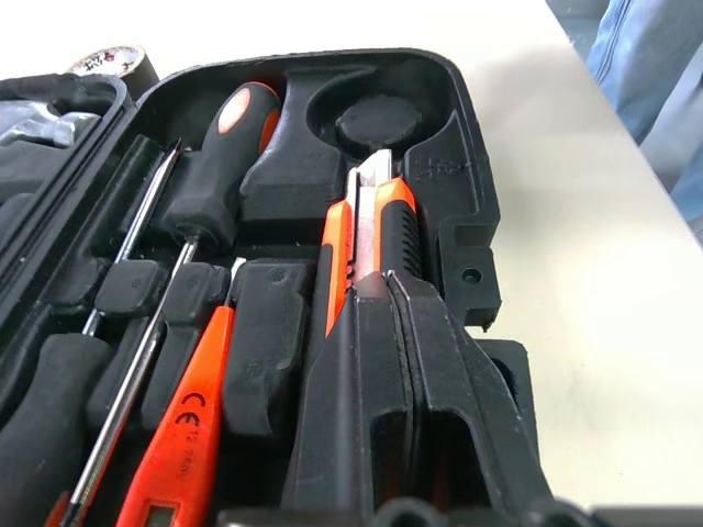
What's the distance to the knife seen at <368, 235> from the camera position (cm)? 12
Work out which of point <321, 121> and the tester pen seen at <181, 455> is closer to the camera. tester pen seen at <181, 455>
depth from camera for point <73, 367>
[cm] 12
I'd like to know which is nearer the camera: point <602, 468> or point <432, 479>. point <432, 479>
